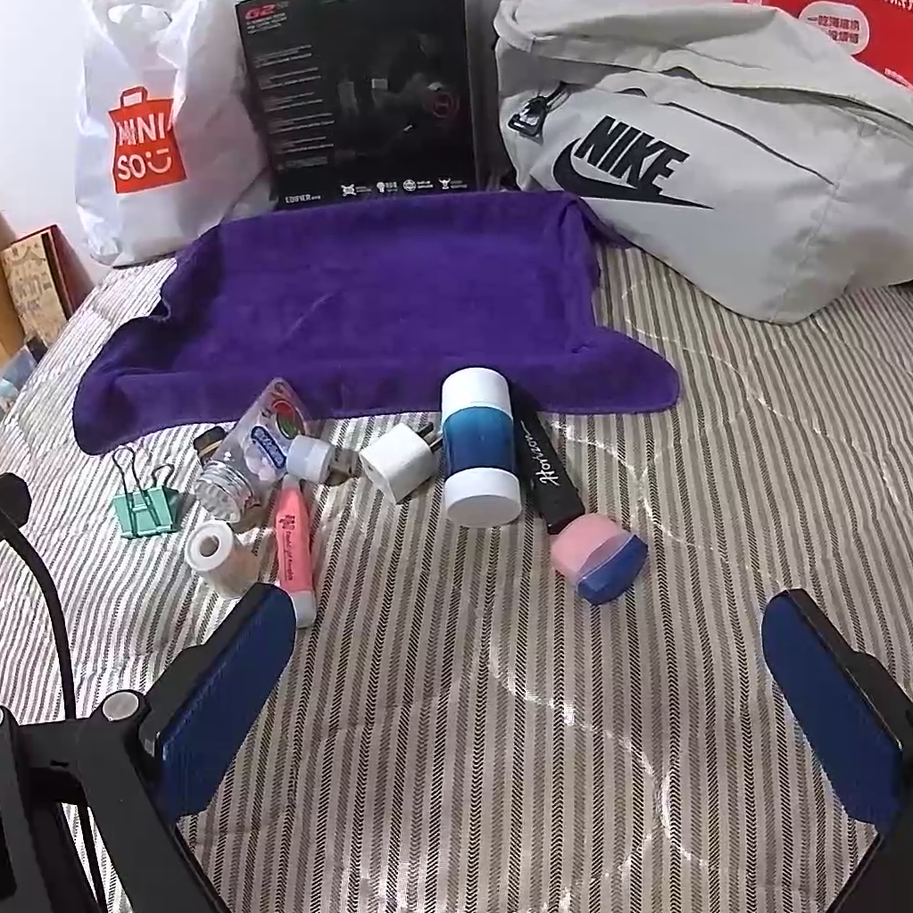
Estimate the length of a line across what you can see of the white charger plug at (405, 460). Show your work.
Actual span ≈ 3.1 cm
Edge pixels: (385, 433), (422, 482)
Span in pixels = √((422 − 385)² + (482 − 433)²) = 61 px
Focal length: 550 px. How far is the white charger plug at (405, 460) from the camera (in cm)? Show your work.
Distance = focal length × actual span ÷ span in pixels = 550 × 3.1 ÷ 61 = 28.0 cm
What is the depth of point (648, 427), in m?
0.303
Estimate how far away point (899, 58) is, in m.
0.321
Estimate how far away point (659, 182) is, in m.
0.348
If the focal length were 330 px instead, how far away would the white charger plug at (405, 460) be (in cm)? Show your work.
Distance = focal length × actual span ÷ span in pixels = 330 × 3.1 ÷ 61 = 16.8 cm
